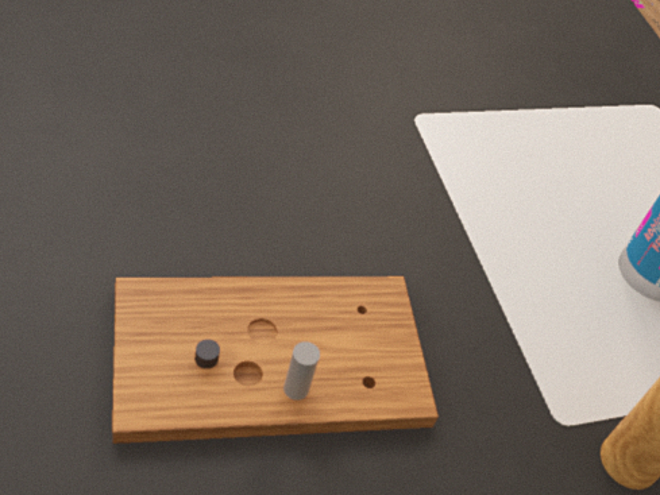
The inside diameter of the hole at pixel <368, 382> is 0.9 centimetres.
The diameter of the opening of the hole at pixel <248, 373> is 1.8 centimetres.
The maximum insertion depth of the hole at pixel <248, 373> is 0.7 centimetres.
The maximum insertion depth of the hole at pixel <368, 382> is 0.9 centimetres.
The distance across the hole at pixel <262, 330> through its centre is 1.9 centimetres.
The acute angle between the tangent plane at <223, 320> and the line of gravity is 90°.
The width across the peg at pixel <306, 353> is 1.5 centimetres.
